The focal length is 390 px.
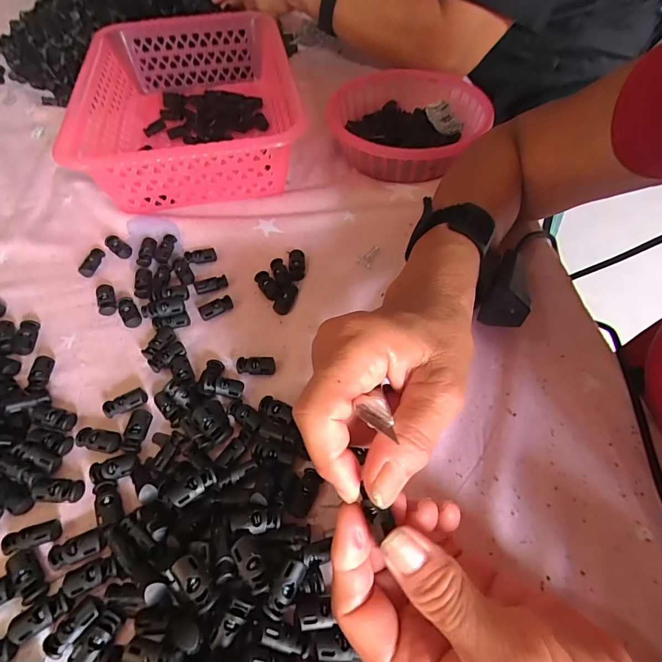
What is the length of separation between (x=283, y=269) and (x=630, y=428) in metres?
0.280

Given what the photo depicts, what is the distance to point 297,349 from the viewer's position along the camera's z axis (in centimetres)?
30.2

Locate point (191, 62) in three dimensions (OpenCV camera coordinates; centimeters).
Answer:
(-18.0, -34.7, 50.6)

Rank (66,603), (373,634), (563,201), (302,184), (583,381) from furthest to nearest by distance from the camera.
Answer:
(302,184)
(563,201)
(583,381)
(66,603)
(373,634)

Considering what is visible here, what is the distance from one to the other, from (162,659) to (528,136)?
0.404m

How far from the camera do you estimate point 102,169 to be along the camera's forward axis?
33.1 cm

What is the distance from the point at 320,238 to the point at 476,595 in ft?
0.947

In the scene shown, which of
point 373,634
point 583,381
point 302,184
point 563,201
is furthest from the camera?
point 302,184

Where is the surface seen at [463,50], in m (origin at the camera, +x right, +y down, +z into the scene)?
(0.165, -0.351, 0.488)

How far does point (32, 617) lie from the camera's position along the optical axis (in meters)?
0.203

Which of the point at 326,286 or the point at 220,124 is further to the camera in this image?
the point at 220,124

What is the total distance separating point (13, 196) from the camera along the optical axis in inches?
16.10

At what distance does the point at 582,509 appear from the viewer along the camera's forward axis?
23.5cm

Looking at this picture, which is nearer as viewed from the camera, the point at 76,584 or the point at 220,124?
the point at 76,584

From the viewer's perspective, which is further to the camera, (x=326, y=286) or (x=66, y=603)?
(x=326, y=286)

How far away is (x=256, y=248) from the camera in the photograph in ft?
1.178

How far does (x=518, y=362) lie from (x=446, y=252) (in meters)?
0.106

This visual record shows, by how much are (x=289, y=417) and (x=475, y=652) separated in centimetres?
15.6

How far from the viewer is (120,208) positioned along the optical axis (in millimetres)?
377

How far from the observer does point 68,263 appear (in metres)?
0.355

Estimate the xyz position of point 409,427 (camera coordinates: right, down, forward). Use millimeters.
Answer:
(34, 42, 170)

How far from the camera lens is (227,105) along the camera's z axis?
1.587ft

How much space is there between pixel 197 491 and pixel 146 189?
0.278 meters
